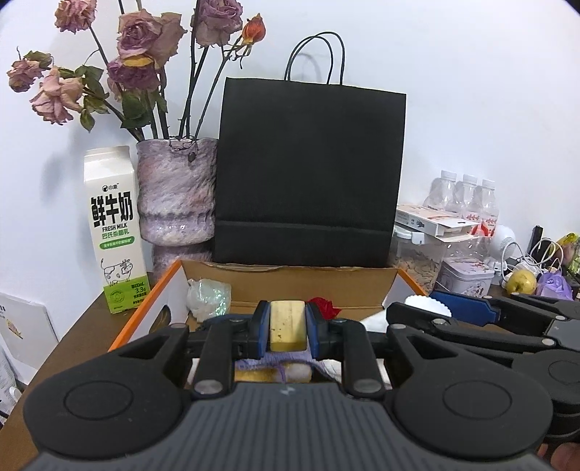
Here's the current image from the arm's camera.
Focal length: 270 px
Which is the more distant of the surface at 195,162 and the surface at 184,395?
The surface at 195,162.
How far from the surface at 195,162 is the surface at 352,275?
26.9 cm.
10 cm: is the surface at 211,372 farther than that from the camera? Reply YES or NO.
NO.
Do you think the surface at 90,250 or the surface at 378,56 is closer to the camera?
The surface at 378,56.
